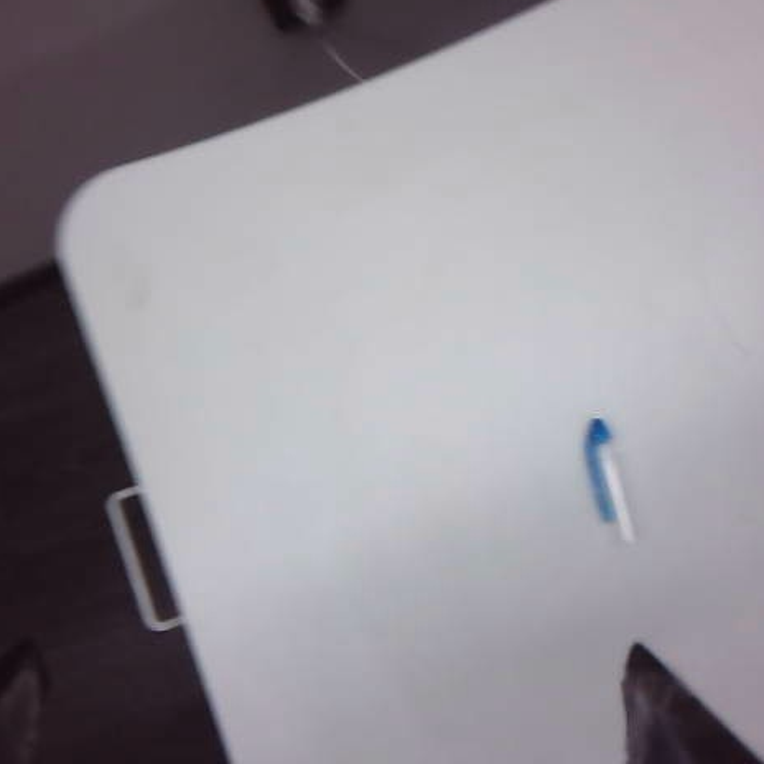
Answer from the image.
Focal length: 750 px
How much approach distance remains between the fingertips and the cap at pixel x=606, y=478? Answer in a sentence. The approach depth from the fingertips to the cap at pixel x=606, y=478 is about 9.8 inches.
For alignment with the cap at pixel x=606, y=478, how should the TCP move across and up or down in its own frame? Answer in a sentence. To line the gripper up with the cap at pixel x=606, y=478 in its own frame, it should move 4.4 inches right and 6.2 inches down.
